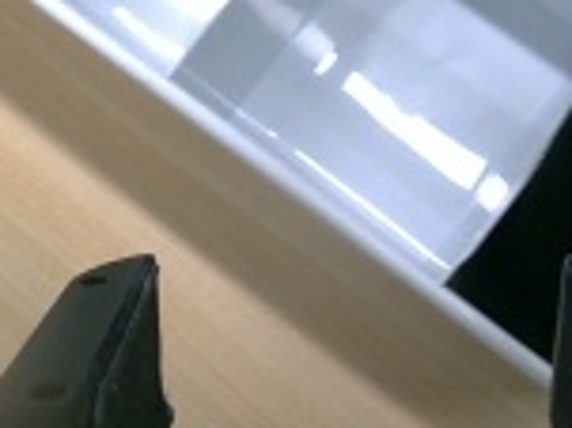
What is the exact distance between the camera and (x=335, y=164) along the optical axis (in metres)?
0.20

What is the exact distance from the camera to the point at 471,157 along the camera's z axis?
7.87 inches

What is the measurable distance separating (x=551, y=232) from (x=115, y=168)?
10.9 centimetres

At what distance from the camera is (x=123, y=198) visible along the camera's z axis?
20.4 cm

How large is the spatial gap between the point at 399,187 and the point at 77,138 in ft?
0.26

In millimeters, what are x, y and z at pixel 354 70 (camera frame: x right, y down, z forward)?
(17, -35, 204)

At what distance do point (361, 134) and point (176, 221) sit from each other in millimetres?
50

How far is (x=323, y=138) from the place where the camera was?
0.20 meters

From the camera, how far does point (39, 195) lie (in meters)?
0.21

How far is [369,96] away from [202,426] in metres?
0.09

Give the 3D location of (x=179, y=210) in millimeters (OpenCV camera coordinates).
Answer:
(-26, -1, 203)

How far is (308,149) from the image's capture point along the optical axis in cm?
20.2

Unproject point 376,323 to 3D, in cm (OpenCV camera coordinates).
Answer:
(2.2, 2.7, 19.7)

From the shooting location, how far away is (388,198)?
0.20 m

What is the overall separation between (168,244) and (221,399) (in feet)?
0.13

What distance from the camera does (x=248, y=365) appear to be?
7.80 inches

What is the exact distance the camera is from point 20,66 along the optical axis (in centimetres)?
21.0

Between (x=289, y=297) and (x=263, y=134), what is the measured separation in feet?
0.13
